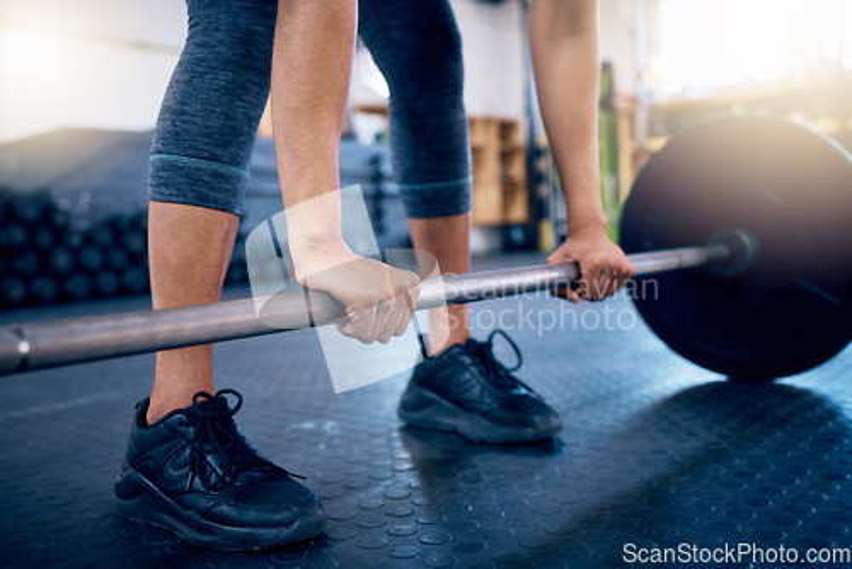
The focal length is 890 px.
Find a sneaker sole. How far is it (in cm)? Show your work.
Location: (203, 528)
Endpoints: (115, 501), (319, 534)
Size in the image = √((319 - 115)² + (534 - 501)²) = 207 px
Physical size ≈ 22.2 cm
Depth = focal length · physical size / size in the image = 890 · 22.2 / 207 = 95.4 cm
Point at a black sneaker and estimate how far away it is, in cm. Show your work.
Location: (212, 481)
Endpoints: (128, 443), (321, 532)
Size in the image = √((321 - 128)² + (532 - 443)²) = 213 px
Physical size ≈ 23.3 cm
Depth = focal length · physical size / size in the image = 890 · 23.3 / 213 = 97.4 cm
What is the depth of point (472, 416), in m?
1.247
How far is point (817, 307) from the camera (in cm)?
135.9
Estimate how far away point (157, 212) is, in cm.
101.0
